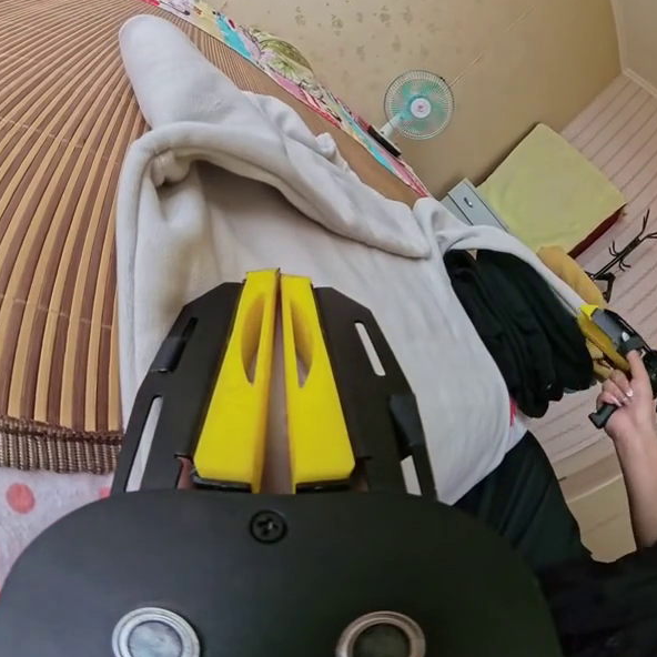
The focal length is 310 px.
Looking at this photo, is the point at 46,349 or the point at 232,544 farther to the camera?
the point at 46,349

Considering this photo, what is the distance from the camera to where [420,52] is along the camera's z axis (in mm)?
1512

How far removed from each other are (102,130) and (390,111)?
1997mm

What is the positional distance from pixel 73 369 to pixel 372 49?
223.1 cm

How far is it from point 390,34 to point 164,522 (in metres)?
2.304

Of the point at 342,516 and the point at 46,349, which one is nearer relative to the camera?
the point at 342,516

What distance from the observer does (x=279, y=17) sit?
3.785ft

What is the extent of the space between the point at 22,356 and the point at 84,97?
0.319 metres

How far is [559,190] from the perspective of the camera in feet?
7.008

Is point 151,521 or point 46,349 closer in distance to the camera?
point 151,521

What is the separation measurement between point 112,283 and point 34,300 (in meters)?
0.056

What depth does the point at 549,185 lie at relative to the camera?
2.185m

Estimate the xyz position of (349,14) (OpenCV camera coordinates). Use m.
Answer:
(0.194, -1.784, 1.224)

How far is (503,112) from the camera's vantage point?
2.018 metres

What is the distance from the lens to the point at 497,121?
2.093m

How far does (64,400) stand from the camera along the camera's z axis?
12.6cm

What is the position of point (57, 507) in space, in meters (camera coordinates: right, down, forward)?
(-0.130, 0.098, 0.105)

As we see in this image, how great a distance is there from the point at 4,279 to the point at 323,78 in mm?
2114

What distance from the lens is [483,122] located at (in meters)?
2.083

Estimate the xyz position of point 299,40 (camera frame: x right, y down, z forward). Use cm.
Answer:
(-11.5, -165.0, 130.7)

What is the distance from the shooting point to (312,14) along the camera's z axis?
3.890 feet
